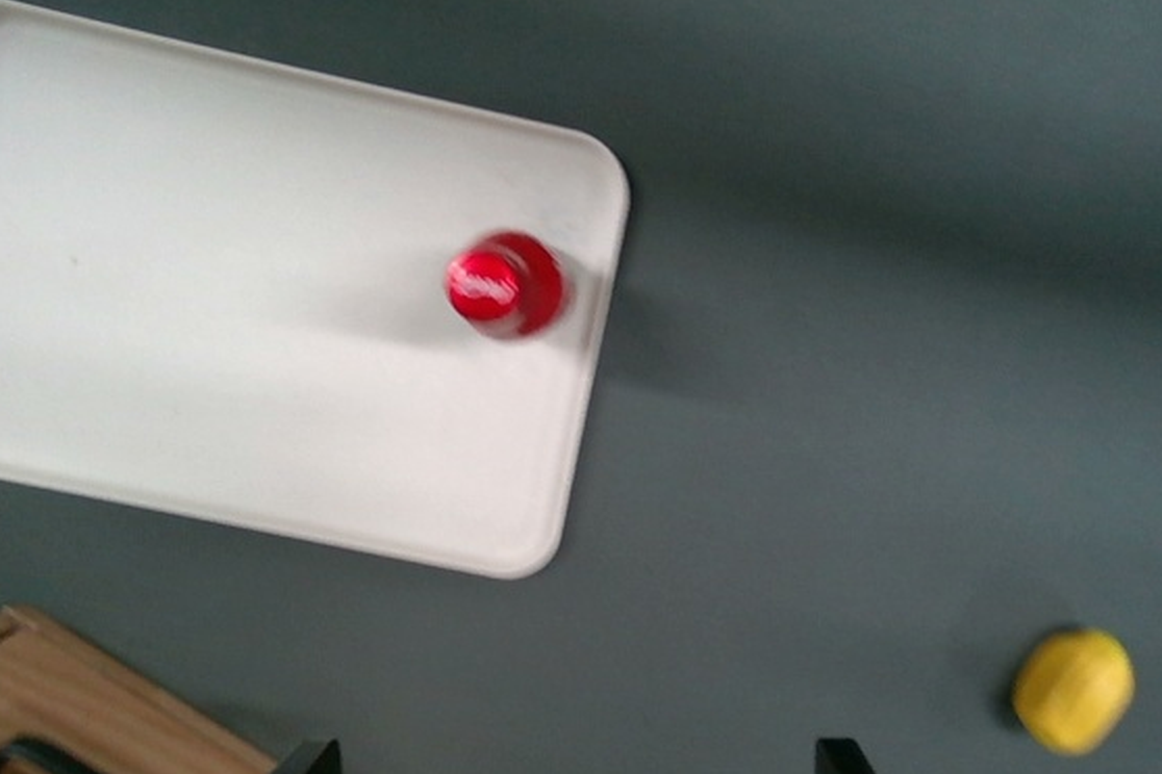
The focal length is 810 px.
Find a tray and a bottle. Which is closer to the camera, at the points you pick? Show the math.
Tray: at (217, 292), depth: about 47.0 cm
Bottle: at (502, 286), depth: about 30.1 cm
Compare the depths: 30.1 < 47.0
Closer: bottle
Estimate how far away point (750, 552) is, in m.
0.516
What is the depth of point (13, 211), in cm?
45.6
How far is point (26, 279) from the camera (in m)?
0.465
